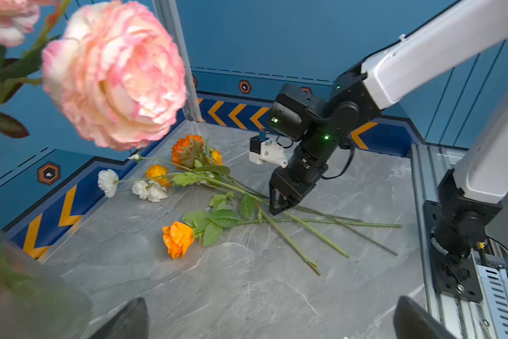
To line up with the orange flower at (180,238), the gripper must shift left.
With respect to the gripper tips, the lateral displacement of the thick green stem at (312,264) is 80 millimeters right.
Measured along the approach axis, the fingertips are short of the thick green stem at (312,264) by 284 millimeters.
Along the camera's viewing axis, the orange flower at (180,238) is 483 millimeters out.
